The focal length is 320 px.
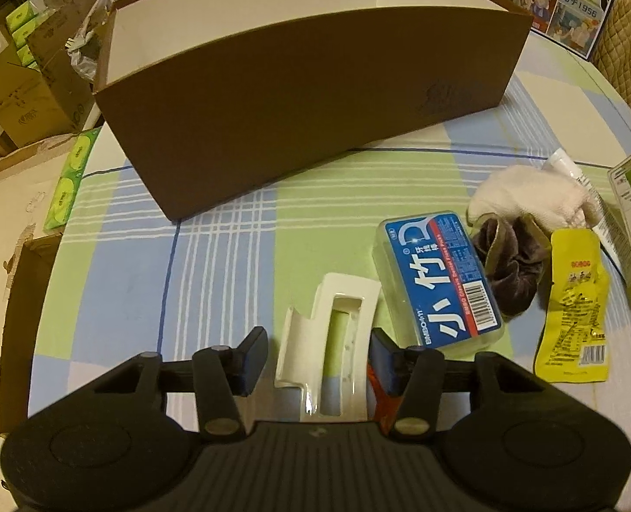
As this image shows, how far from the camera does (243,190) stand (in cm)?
22.8

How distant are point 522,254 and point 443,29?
0.519 feet

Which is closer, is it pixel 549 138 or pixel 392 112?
pixel 392 112

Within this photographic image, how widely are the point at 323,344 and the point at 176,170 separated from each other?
13.4 centimetres

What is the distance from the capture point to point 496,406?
2.38 inches

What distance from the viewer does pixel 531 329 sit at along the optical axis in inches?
6.90

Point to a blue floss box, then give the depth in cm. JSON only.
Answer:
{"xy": [439, 279], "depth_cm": 16.2}

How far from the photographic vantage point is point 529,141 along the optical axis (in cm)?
25.8

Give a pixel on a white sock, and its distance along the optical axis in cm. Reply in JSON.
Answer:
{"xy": [526, 193], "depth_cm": 17.8}

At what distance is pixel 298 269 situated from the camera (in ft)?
0.665

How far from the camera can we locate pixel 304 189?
0.763 ft

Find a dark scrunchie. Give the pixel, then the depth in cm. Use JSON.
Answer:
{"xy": [509, 262], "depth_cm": 16.0}

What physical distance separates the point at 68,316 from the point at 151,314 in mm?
77

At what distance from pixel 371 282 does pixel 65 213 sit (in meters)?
0.570

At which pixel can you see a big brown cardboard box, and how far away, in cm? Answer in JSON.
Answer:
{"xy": [309, 93], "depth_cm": 18.0}

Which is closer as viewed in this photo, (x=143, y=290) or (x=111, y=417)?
(x=111, y=417)

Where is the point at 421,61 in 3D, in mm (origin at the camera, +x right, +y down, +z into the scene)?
(74, -138, 190)

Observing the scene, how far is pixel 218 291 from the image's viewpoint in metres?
0.196

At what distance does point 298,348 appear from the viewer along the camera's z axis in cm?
14.8

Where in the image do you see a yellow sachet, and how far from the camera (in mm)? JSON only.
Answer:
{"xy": [574, 305], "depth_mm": 161}

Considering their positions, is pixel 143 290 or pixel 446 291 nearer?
pixel 446 291

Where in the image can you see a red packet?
(378, 397)

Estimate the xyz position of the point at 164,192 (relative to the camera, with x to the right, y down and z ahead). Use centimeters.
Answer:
(-9.7, -4.1, 19.0)
